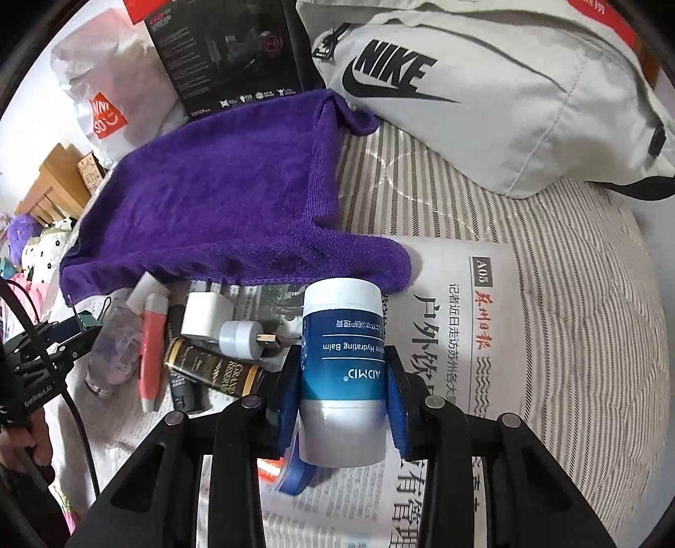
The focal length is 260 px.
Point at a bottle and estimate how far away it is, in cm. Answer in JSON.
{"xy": [343, 406], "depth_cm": 8.3}
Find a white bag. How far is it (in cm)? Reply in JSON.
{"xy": [526, 99], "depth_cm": 10.1}
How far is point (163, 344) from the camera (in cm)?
15.2
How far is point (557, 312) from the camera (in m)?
0.139
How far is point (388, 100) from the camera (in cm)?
19.4
